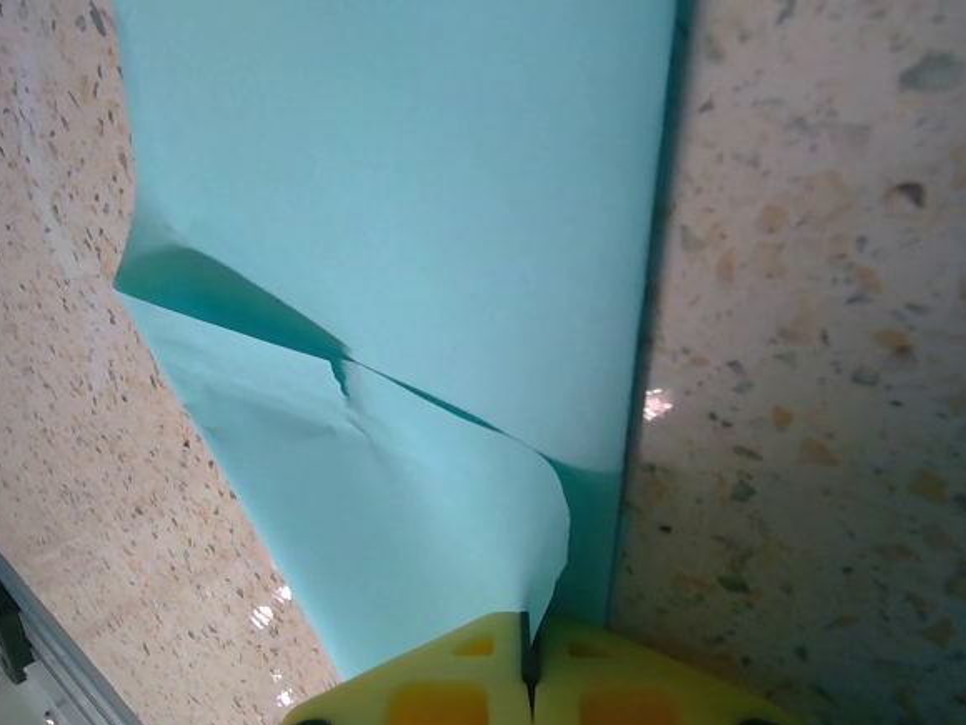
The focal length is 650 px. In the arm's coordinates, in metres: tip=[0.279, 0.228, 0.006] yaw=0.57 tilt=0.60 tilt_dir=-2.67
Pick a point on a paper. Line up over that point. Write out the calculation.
Paper: at (402, 190)
Going straight down, the gripper lands at: (540, 643)
Offset right in the picture ≈ -0.018 m
Offset up in the picture ≈ 0.061 m
Picture right, in the arm's axes = (cos(yaw), sin(yaw)) = (cos(0.57), sin(0.57)) = (0.842, 0.540)
Picture up, in the arm's axes = (-sin(yaw), cos(yaw)) = (-0.540, 0.842)
Move = offset right * picture right + offset up * picture up = -0.018 * (0.842, 0.540) + 0.061 * (-0.540, 0.842) = (-0.048, 0.042) m
Target = tip + move = (0.279, 0.228) + (-0.048, 0.042) = (0.231, 0.270) m
Distance to move = sqrt((-0.048)^2 + 0.042^2) = 0.064 m
Lined up before moving (within 0.02 m)? 0.064 >= 0.02, so no
